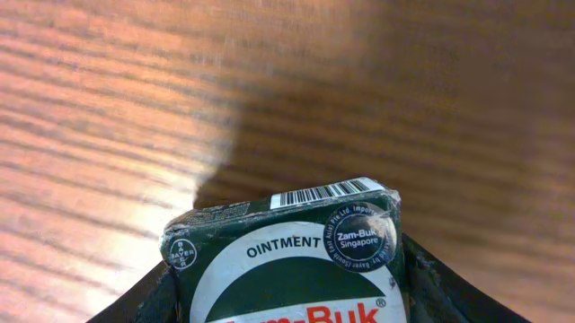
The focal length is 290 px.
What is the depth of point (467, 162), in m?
0.093
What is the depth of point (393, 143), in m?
0.094
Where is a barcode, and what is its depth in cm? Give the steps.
Pixel: (326, 194)
Edges: (270, 201), (376, 182)
Span in pixels = sqrt((376 - 270)^2 + (201 - 182)^2) = 108 px
Actual span ≈ 3.0 cm
Distance from the camera = focal length * actual span / span in pixels = 290 * 3.0 / 108 = 8.1 cm
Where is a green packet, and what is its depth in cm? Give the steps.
Pixel: (288, 258)
Edges: (163, 256), (403, 249)
Span in pixels = sqrt((403 - 163)^2 + (256 - 249)^2) = 240 px
Actual span ≈ 5.8 cm
Distance from the camera = focal length * actual span / span in pixels = 290 * 5.8 / 240 = 7.0 cm
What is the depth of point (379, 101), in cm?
9.2
